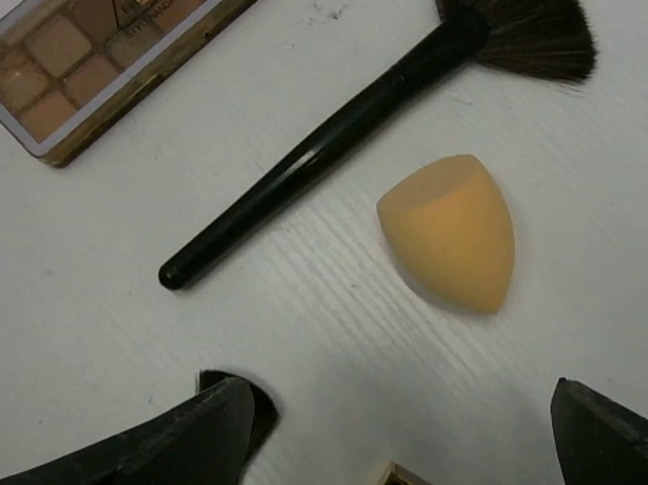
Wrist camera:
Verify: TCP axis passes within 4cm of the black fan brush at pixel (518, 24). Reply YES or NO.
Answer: NO
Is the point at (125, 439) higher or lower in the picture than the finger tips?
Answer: lower
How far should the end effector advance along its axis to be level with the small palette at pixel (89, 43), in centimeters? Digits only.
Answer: 12.7
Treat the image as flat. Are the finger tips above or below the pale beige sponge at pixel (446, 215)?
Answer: below
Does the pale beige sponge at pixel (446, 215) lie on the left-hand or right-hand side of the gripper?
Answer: right
